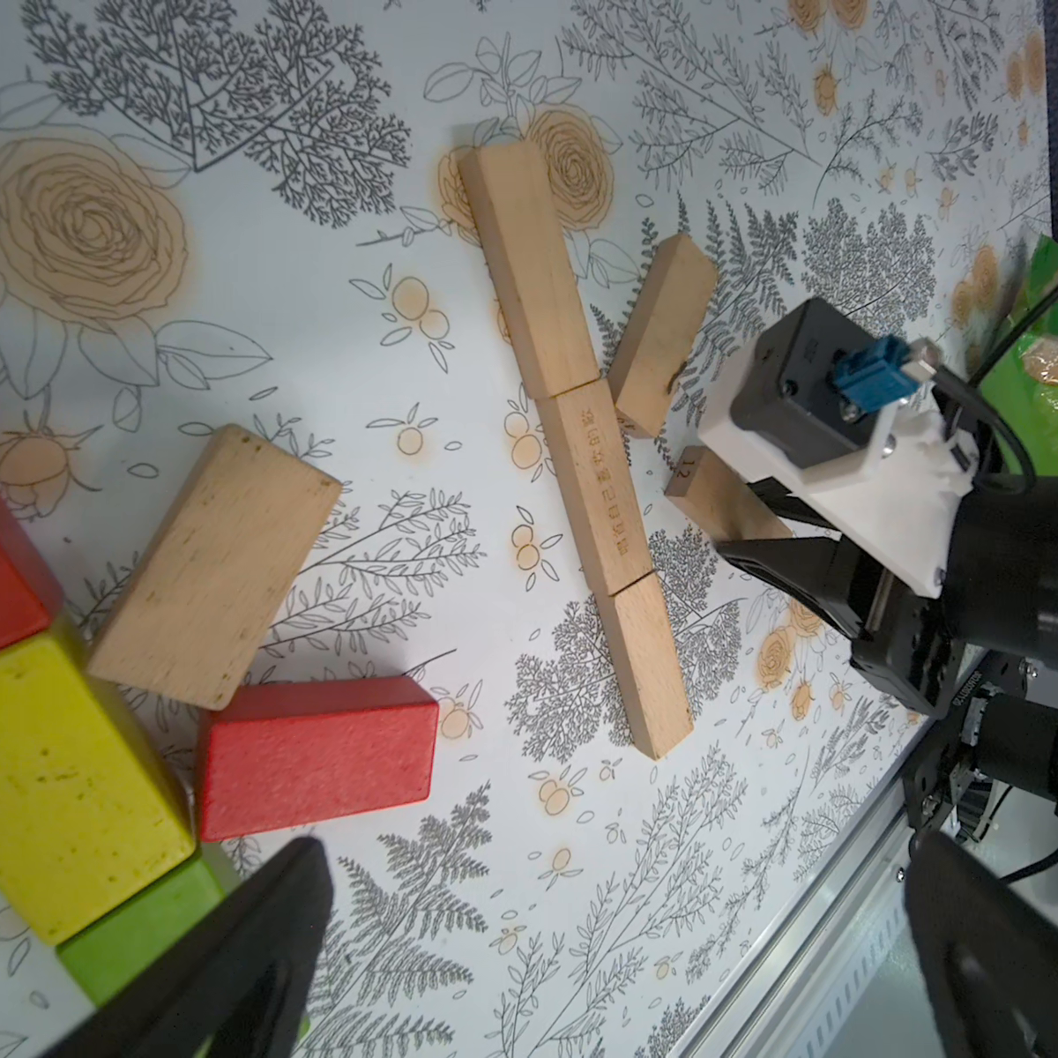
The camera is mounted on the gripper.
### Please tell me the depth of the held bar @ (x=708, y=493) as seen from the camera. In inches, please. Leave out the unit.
10.4

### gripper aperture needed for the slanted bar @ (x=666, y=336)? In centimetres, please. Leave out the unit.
2.9

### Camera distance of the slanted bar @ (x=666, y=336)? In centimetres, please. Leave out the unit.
23.9

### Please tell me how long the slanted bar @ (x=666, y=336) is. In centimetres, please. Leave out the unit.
7.8

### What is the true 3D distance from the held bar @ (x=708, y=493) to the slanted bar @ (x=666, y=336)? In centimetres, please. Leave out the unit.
6.6

